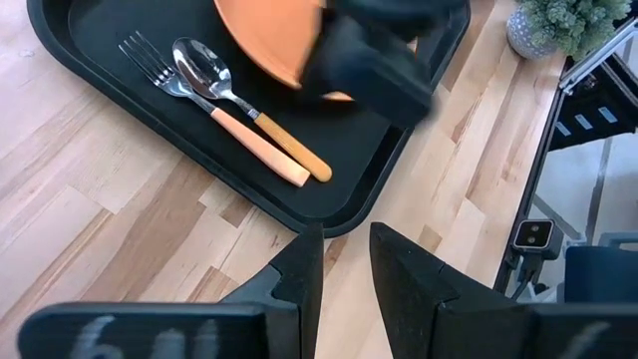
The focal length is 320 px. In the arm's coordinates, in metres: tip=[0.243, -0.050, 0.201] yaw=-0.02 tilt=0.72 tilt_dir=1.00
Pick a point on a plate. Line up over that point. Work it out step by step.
Plate: pixel (264, 40)
Spot straight below the gripper: (238, 256)
Offset right in the image ≈ 0.011 m
Offset up in the image ≈ 0.225 m
Image right, in the arm's axes = (cos(yaw), sin(yaw)) = (cos(-0.02), sin(-0.02)) = (1.000, -0.020)
Image up, in the arm's axes = (-sin(yaw), cos(yaw)) = (0.020, 1.000)
Move = offset right * image right + offset up * image up = 0.011 * (1.000, -0.020) + 0.225 * (0.020, 1.000) = (0.015, 0.225) m
Target = tip + move = (0.243, -0.050) + (0.015, 0.225) = (0.258, 0.175) m
Length of the move = sqrt(0.015^2 + 0.225^2) = 0.225 m
Lined up before the move (within 0.02 m)? 0.225 >= 0.02, so no
